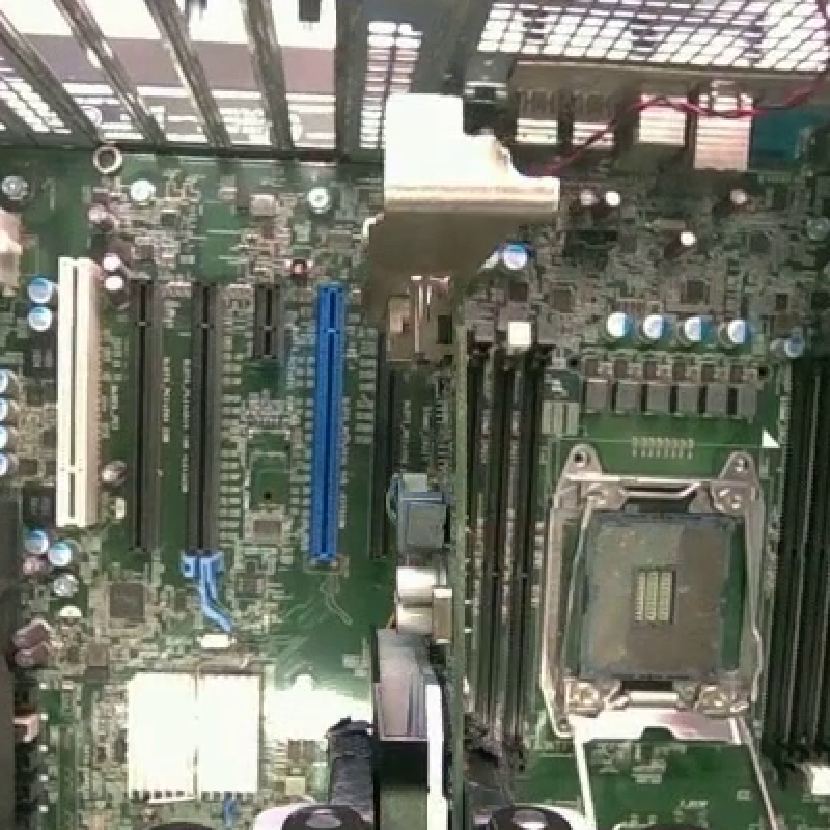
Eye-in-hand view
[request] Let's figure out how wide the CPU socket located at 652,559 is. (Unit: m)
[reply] The CPU socket located at 652,559 measures 0.075 m across.
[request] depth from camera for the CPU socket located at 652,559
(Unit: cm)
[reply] The CPU socket located at 652,559 sits 28.4 cm from the camera.
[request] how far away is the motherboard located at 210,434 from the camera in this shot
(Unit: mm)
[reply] The distance between the lens and the motherboard located at 210,434 is 274 mm.
